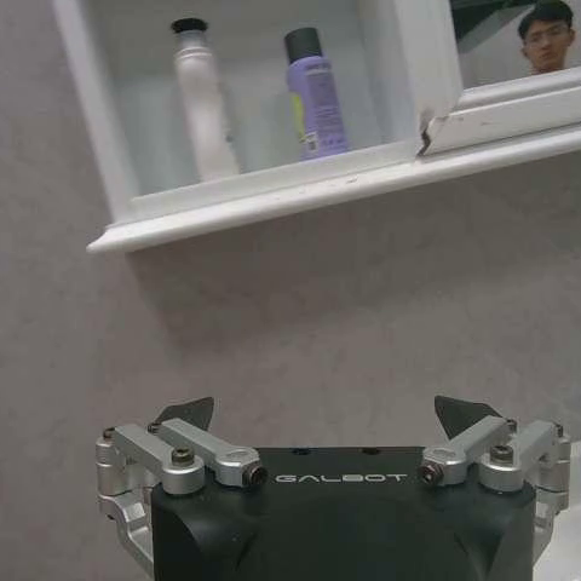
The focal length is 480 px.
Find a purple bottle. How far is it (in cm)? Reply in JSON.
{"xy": [311, 79], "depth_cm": 43.7}
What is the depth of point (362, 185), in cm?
41.4
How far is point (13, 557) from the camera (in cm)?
52.9
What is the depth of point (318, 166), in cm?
42.2
